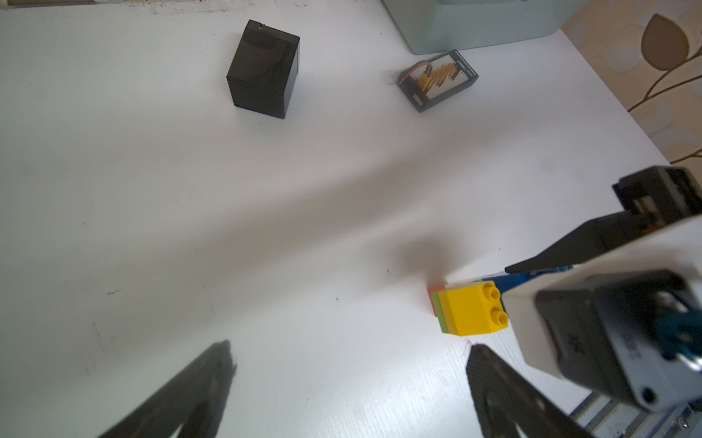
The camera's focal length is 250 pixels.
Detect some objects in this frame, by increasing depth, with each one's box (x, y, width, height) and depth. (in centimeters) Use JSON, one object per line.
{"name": "yellow toy block", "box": [438, 281, 70, 55], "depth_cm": 19.1}
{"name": "black box", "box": [227, 20, 73, 99], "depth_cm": 29.9}
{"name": "grey plastic container", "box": [383, 0, 204, 54], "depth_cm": 39.0}
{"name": "black box", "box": [397, 50, 81, 62], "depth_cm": 42.2}

